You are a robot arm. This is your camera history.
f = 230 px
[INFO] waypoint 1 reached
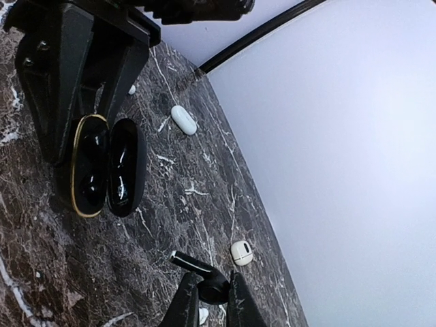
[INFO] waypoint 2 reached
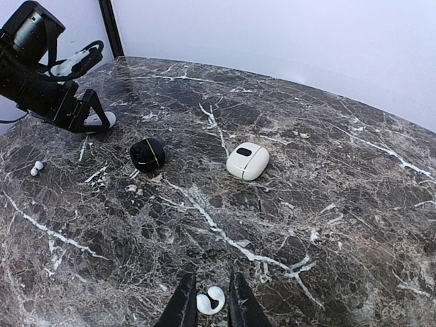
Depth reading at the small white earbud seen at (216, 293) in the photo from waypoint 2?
about 7.2 inches

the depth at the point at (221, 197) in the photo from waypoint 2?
about 10.5 inches

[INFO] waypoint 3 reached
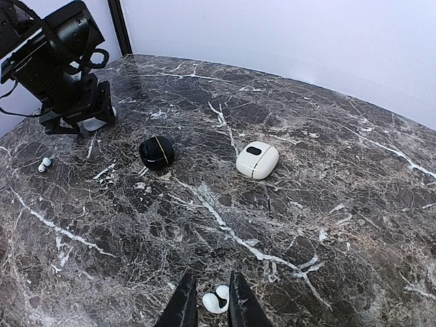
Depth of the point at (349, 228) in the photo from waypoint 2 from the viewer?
about 8.6 inches

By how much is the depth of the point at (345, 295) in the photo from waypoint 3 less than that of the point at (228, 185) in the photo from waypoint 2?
4.3 inches

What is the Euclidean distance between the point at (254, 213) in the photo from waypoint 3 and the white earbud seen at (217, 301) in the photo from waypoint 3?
about 4.1 inches

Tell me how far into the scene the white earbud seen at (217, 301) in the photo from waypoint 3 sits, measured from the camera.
about 6.9 inches

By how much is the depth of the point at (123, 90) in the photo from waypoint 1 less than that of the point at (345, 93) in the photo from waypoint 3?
11.9 inches

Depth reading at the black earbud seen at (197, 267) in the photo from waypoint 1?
about 3.6 inches

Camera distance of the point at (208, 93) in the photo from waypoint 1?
about 28.7 inches

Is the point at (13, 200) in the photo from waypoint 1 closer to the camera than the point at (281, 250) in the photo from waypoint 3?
yes

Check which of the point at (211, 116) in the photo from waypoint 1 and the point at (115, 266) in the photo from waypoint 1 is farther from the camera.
the point at (211, 116) in the photo from waypoint 1

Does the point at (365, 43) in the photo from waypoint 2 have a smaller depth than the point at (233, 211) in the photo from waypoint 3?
no

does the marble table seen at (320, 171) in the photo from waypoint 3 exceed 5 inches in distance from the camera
yes

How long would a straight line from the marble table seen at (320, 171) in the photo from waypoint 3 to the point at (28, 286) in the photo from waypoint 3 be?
about 15.4 inches

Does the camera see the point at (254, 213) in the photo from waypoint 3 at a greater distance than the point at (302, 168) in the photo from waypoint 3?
no

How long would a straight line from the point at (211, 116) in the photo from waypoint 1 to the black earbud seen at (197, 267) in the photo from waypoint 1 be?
about 23.1 inches

